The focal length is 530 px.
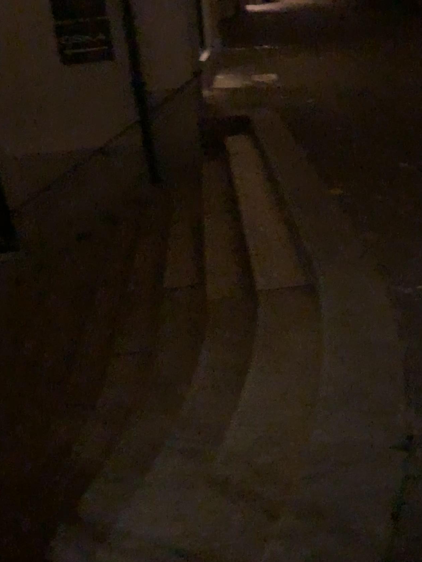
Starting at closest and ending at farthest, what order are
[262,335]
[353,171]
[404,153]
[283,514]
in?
[283,514]
[262,335]
[353,171]
[404,153]

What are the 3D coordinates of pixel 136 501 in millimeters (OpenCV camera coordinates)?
(-291, 865, 2110)

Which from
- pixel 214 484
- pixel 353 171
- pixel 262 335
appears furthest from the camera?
pixel 353 171

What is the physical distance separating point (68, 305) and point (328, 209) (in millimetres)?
2546

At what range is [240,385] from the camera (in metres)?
2.55

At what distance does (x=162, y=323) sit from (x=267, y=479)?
1891 mm

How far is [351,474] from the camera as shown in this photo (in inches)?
64.6

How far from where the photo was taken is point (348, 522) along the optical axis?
150cm

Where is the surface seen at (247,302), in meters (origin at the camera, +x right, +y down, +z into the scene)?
(0.22, 0.13, 3.23)

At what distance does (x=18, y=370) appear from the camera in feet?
14.5

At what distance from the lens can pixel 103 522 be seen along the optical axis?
6.97 feet

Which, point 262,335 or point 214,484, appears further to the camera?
point 262,335

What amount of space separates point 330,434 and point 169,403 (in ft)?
3.80

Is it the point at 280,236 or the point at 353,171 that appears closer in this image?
the point at 280,236

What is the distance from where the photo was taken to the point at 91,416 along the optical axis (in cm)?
319

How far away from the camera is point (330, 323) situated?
2.35 metres

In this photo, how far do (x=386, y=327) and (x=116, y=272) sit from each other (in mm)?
3028

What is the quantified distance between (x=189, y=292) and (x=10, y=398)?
65.5 inches

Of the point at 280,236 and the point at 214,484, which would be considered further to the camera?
the point at 280,236

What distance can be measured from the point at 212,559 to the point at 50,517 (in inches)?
45.1

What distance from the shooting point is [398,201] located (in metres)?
3.52

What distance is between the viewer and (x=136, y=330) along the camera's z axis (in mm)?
3782

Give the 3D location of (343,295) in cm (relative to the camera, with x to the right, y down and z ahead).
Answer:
(64, 7, 255)
